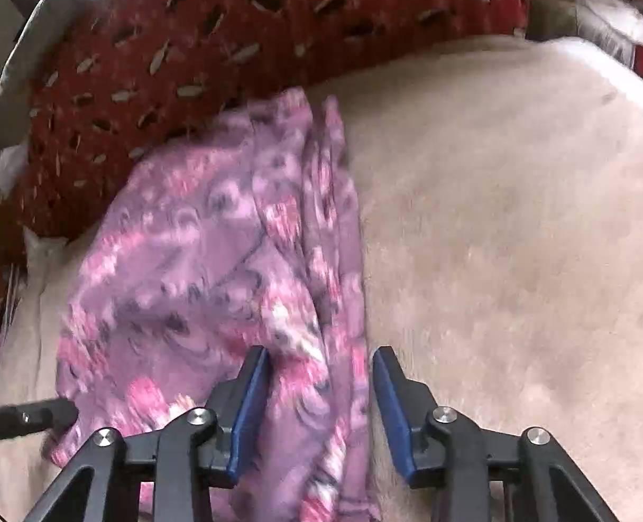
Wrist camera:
Checking: how far is the red pillow at <287, 3> from my camera right now? (in cm) Answer in JSON.
=> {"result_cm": 27.7}
dist the red pillow at <287, 3> to the folded purple floral garment at <228, 288>? (in cm) Answer in JSON.
=> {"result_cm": 33.2}
Check if the surface at <70, 231> is closer to camera than the beige blanket at <525, 252>. Answer in JSON.
=> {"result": false}
